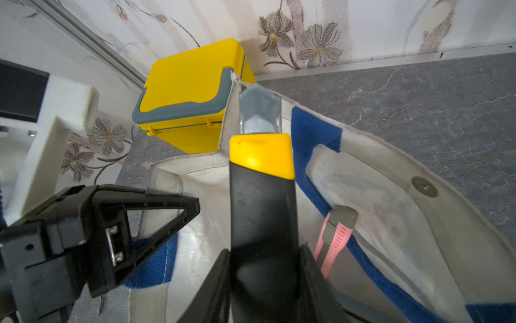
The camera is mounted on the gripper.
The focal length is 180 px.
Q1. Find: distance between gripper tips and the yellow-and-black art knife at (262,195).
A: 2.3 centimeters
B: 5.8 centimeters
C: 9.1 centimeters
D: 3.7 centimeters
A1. D

